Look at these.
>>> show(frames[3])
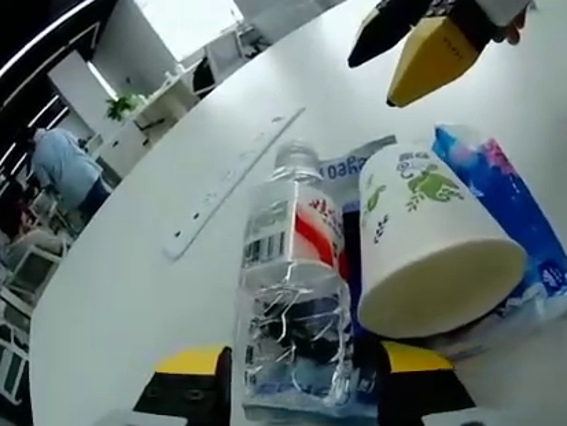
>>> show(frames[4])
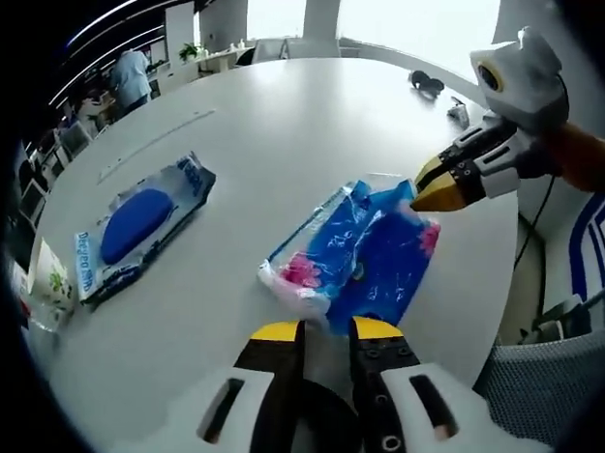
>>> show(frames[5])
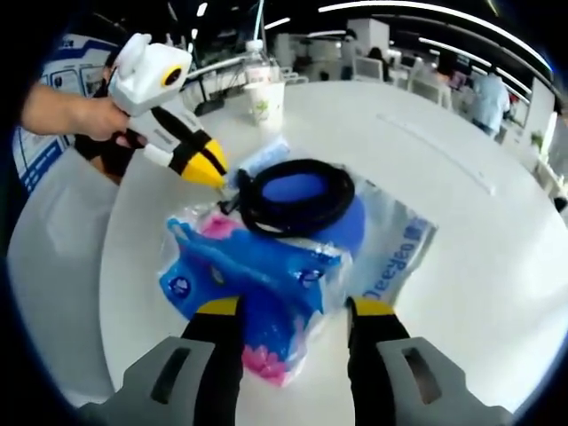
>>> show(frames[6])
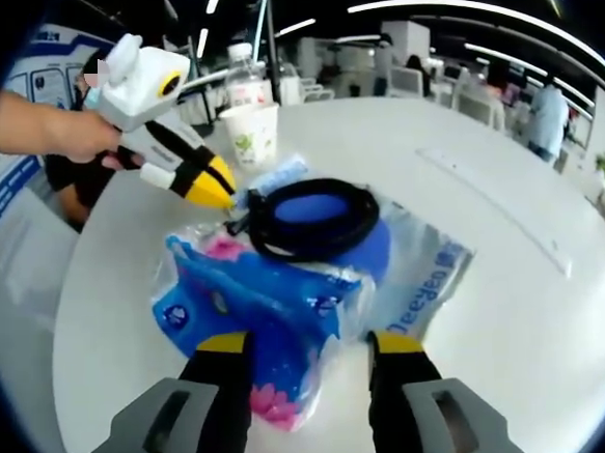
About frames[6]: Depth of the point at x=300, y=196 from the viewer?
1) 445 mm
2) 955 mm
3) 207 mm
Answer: 3
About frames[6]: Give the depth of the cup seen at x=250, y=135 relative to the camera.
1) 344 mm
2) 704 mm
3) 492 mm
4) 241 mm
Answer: 4
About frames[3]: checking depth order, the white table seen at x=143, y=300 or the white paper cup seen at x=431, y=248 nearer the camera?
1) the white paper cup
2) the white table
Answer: 1
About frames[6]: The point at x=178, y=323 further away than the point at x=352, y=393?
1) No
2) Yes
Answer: 2
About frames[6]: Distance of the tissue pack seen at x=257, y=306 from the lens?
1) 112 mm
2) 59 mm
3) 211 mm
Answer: 1
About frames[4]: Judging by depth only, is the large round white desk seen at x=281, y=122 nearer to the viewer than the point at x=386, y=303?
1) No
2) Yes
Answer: 1
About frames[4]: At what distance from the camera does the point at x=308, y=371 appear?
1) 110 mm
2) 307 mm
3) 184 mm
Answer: 1
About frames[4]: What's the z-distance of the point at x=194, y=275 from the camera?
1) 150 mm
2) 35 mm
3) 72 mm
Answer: 1
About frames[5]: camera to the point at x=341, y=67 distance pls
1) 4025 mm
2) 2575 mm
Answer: 2
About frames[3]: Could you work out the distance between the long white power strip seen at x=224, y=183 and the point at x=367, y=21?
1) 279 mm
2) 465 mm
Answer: 1
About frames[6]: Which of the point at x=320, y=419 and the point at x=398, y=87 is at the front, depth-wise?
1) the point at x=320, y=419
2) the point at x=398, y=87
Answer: 1
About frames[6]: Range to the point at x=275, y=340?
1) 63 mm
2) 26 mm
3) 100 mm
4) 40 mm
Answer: 3
